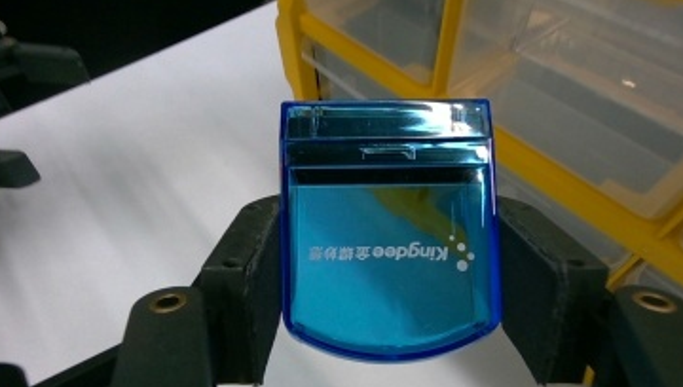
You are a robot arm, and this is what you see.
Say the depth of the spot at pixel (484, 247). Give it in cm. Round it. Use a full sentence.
Looking through the camera, the spot at pixel (484, 247) is about 9 cm away.
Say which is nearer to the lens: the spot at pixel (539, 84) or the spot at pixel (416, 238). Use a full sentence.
Between the spot at pixel (539, 84) and the spot at pixel (416, 238), the one more in the foreground is the spot at pixel (416, 238).
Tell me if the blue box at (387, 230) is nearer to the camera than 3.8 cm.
No.
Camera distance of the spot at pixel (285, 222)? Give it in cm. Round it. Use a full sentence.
From where the picture was taken, the spot at pixel (285, 222) is about 9 cm away.
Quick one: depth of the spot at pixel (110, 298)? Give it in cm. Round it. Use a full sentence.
From the lens, the spot at pixel (110, 298) is about 29 cm away.
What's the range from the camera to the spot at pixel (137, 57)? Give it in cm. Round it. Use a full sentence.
The depth of the spot at pixel (137, 57) is 131 cm.
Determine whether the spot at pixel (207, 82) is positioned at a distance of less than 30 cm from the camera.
No.
